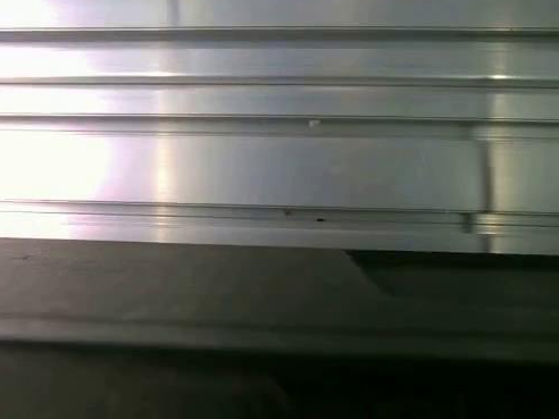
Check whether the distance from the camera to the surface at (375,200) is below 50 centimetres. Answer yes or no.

Yes

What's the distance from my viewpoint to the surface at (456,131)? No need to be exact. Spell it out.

Twenty-one centimetres

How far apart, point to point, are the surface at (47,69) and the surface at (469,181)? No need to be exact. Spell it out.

Twenty centimetres

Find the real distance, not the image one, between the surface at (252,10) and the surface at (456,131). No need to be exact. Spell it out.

Eleven centimetres

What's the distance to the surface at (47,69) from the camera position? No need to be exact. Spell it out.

Twenty-one centimetres

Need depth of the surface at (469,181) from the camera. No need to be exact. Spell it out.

Twenty-one centimetres

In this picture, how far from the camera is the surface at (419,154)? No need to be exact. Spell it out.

Twenty-one centimetres

